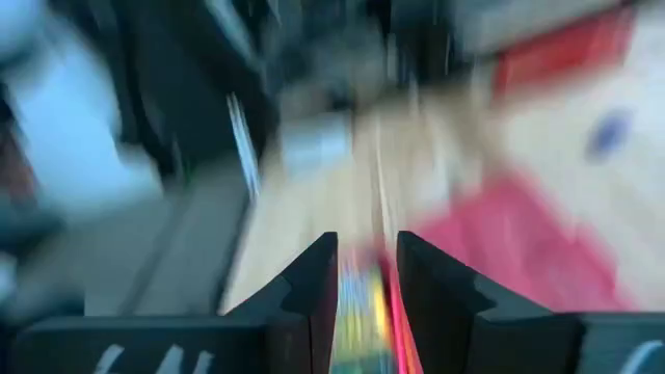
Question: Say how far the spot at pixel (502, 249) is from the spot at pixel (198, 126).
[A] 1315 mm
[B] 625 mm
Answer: [B] 625 mm

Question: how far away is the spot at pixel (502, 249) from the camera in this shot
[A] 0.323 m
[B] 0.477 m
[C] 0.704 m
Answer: [A] 0.323 m

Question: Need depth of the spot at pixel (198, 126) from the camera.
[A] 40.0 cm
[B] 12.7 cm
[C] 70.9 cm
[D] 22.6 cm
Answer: [C] 70.9 cm

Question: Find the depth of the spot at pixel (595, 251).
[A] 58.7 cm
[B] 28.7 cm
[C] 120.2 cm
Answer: [B] 28.7 cm

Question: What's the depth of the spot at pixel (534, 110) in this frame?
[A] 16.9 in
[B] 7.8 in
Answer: [A] 16.9 in

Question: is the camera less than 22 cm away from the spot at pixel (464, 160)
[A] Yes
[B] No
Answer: [B] No

